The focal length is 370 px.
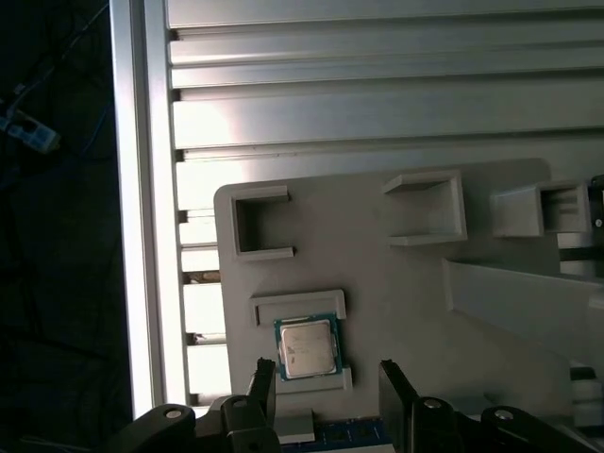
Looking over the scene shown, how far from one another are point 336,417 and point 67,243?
1063mm

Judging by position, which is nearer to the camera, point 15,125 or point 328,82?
point 328,82

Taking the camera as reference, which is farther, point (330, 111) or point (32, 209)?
point (32, 209)

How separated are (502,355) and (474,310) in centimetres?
5.8

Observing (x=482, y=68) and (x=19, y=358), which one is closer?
(x=482, y=68)

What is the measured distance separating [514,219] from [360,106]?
118 mm

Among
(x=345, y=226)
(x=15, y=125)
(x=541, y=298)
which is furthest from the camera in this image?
(x=15, y=125)

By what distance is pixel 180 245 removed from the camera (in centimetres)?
24.3

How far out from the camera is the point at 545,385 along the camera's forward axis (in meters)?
0.240

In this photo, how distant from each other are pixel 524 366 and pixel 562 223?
96 mm

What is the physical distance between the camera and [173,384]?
242 mm

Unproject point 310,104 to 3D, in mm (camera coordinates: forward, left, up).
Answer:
(243, -5, 83)

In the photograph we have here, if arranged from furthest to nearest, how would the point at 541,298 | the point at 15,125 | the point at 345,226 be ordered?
the point at 15,125 > the point at 345,226 > the point at 541,298

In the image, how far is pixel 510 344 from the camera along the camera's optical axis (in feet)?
0.784

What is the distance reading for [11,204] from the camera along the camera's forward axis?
1.040 meters

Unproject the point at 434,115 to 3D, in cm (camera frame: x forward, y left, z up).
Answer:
(24.5, -8.7, 7.6)

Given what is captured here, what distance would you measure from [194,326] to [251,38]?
0.192 meters

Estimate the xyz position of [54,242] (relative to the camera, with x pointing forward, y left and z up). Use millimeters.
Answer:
(1044, 700, -30)

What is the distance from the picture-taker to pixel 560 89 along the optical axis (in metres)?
0.246

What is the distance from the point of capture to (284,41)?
244 millimetres

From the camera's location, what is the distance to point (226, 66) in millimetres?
243

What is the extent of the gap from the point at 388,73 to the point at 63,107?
1.128m

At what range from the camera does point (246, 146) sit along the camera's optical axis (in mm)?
244
